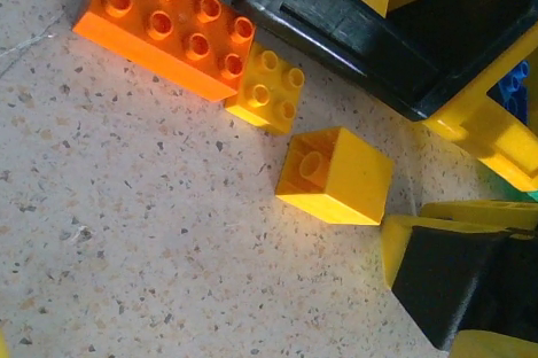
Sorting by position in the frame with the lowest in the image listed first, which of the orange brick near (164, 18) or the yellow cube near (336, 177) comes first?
the yellow cube
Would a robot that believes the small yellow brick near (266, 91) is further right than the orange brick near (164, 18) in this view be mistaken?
no
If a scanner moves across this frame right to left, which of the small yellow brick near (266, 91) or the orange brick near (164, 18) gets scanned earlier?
the small yellow brick
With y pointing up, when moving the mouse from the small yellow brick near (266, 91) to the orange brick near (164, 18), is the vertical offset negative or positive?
positive
